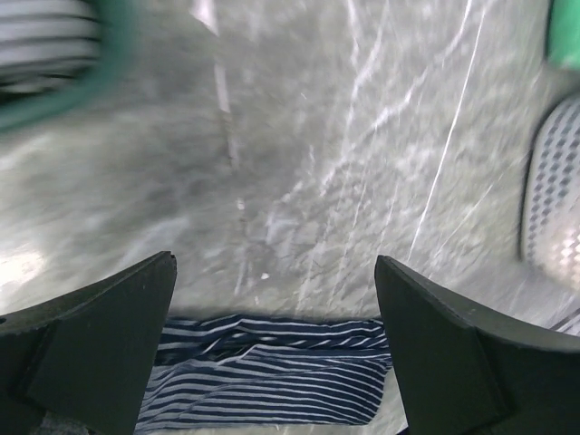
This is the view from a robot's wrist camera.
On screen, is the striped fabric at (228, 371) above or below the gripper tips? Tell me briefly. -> In the image, the striped fabric at (228, 371) is below the gripper tips.
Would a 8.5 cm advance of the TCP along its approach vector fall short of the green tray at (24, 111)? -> No.
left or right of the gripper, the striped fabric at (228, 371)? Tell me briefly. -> Should be left.
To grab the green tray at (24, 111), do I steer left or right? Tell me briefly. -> Left, no doubt.
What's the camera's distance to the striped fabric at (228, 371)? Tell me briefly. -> The camera is 24.4 cm from the striped fabric at (228, 371).
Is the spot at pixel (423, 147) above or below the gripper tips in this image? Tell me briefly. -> In the image, the spot at pixel (423, 147) is above the gripper tips.
